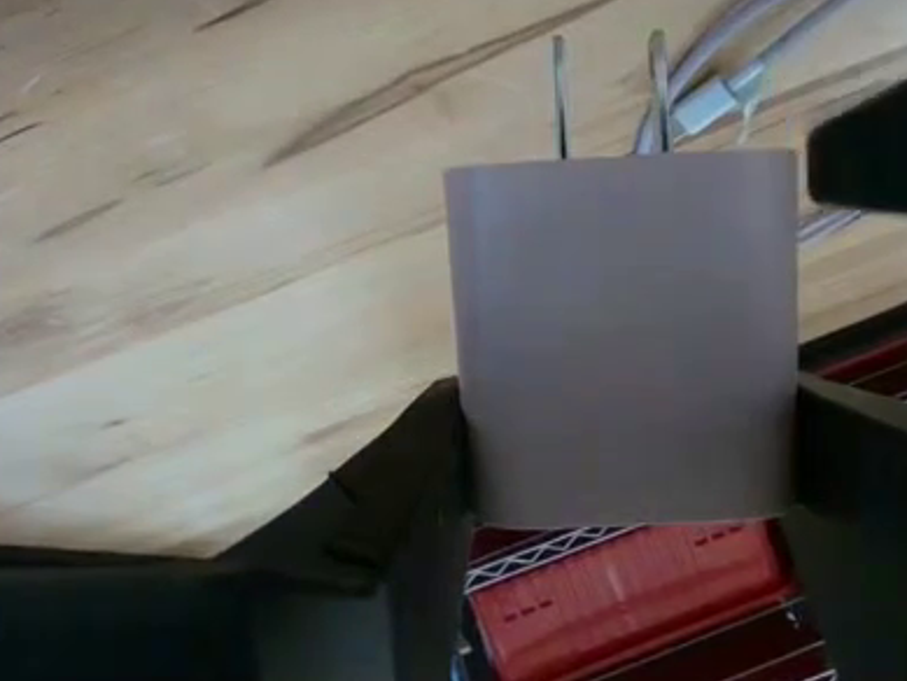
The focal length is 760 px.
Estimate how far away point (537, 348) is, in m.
0.084
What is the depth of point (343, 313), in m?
0.271
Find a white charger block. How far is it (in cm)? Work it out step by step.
Pixel: (626, 255)
Opposite edges: (620, 159), (635, 520)
Apparent span = sqrt((635 - 620)^2 + (520 - 159)^2) = 361 px
Physical span: about 4.1 cm
Distance from the camera = focal length * physical span / apparent span = 760 * 4.1 / 361 = 8.6 cm
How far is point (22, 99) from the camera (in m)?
0.142
